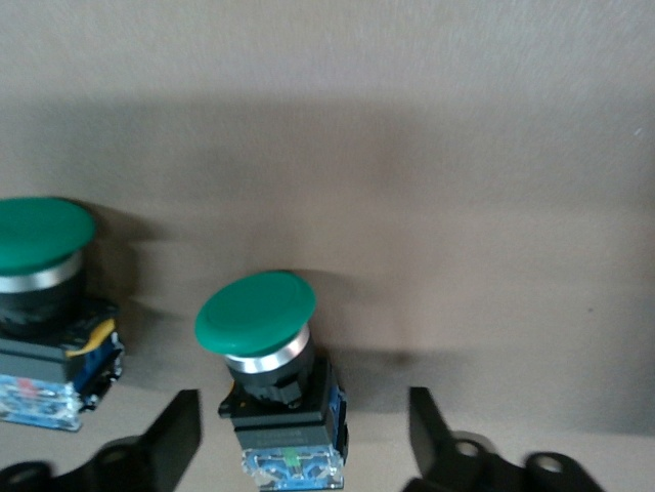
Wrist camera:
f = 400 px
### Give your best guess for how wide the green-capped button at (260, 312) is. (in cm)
3.7 centimeters

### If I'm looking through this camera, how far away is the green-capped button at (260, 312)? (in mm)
121 millimeters

